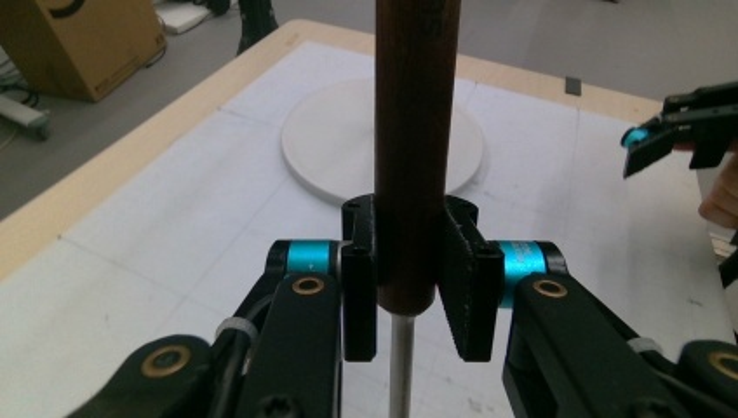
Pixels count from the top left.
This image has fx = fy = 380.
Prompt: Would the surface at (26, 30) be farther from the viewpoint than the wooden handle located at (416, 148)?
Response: yes

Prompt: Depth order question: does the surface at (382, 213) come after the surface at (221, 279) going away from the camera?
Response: no

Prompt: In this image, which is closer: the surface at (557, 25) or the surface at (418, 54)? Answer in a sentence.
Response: The surface at (418, 54) is nearer the lens.

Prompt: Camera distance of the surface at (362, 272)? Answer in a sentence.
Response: The surface at (362, 272) sits about 7.3 cm away.

